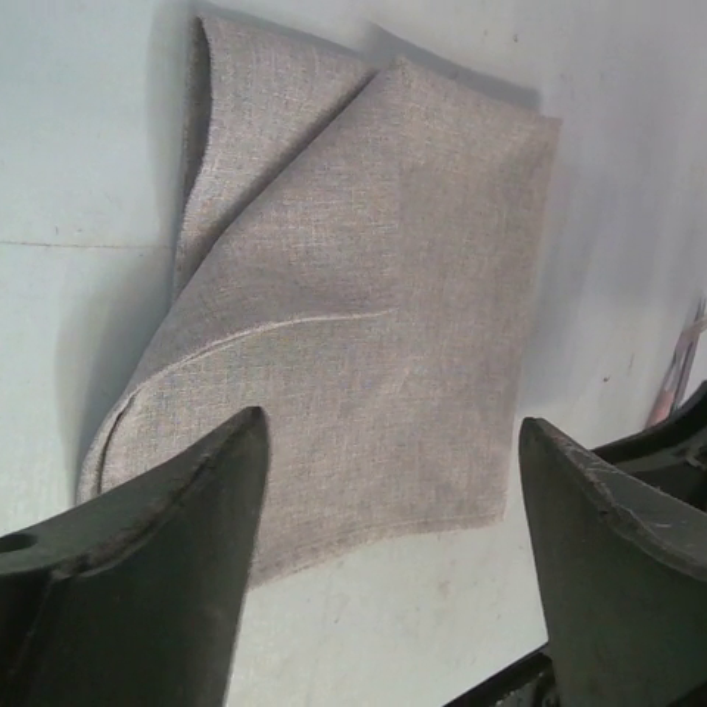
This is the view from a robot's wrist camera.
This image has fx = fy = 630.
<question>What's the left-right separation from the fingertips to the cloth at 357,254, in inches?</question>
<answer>0.7 in left</answer>
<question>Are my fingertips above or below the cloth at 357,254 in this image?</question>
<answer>below</answer>
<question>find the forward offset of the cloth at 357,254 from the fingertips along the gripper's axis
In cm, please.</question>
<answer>~14.9 cm</answer>
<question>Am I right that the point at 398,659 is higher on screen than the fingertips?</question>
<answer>no</answer>
